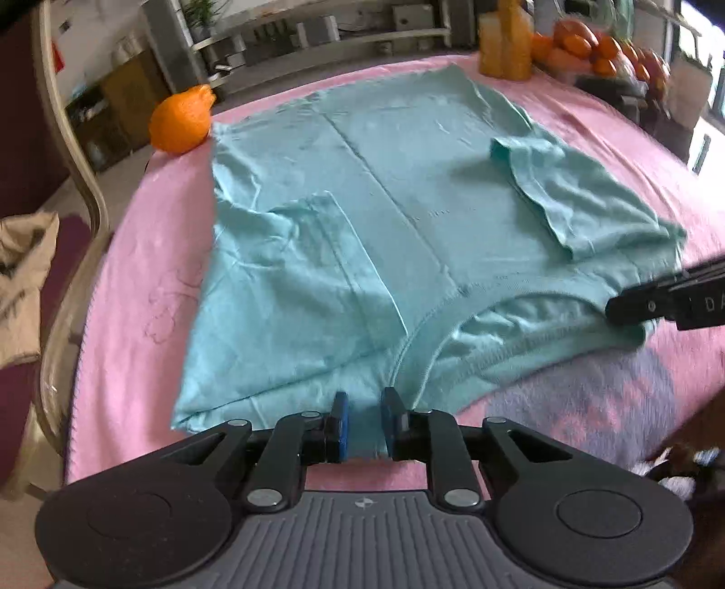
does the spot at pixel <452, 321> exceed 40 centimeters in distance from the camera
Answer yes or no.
No.

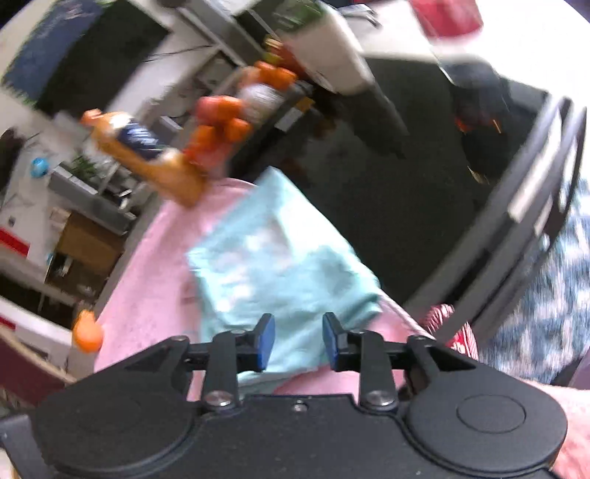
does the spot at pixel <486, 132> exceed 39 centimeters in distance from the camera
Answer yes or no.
No.

